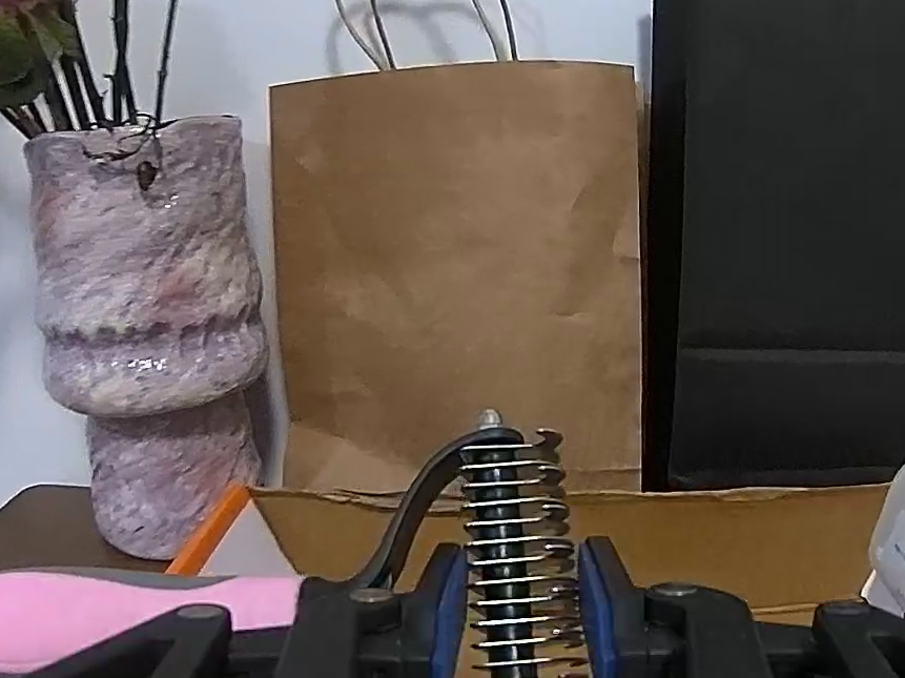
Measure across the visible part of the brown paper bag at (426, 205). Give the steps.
Physical size ~ 20.0 cm
Edge pixels: (274, 208), (637, 203)
Apparent size = sqrt((637 - 274)**2 + (208 - 203)**2) = 363 px
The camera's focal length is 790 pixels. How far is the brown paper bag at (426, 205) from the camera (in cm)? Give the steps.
Depth = focal length * physical size / apparent size = 790 * 20.0 / 363 = 43.5 cm
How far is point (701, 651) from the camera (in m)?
0.088
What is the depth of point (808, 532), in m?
0.352
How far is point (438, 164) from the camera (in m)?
0.396
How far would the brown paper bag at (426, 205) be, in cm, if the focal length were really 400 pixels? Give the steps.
Depth = focal length * physical size / apparent size = 400 * 20.0 / 363 = 22.0 cm
